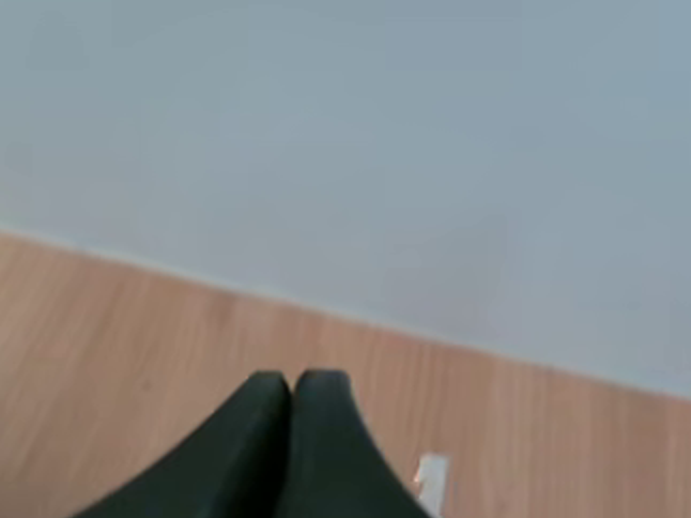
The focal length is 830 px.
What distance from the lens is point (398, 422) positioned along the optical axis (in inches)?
14.98

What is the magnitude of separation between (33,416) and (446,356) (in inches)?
7.32

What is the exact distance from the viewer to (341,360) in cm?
39.7

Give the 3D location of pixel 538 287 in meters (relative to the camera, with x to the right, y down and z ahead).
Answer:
(0.084, 0.012, 0.361)

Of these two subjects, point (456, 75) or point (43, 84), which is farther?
point (43, 84)

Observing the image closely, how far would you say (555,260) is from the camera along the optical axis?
34.5 centimetres

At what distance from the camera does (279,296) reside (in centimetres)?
41.1

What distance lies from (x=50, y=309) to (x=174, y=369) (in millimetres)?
68

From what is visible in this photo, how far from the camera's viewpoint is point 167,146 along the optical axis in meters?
0.346

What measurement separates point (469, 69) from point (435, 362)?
0.550 ft

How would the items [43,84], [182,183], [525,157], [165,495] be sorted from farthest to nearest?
[182,183], [43,84], [525,157], [165,495]

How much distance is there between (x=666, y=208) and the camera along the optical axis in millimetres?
307

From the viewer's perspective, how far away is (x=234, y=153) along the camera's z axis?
34.0 centimetres

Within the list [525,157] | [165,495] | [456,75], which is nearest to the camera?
[165,495]

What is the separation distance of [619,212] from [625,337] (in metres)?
0.082

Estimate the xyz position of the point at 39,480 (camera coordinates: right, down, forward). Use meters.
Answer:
(-0.123, 0.089, 0.350)

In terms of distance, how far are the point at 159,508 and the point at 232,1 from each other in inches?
9.18

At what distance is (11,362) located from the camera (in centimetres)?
38.1

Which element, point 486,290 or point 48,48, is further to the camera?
point 486,290

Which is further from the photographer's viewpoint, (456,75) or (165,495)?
(456,75)

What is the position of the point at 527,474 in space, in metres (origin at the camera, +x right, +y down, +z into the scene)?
(0.080, 0.094, 0.371)

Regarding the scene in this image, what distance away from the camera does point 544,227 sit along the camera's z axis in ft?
1.087

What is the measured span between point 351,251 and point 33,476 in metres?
0.159
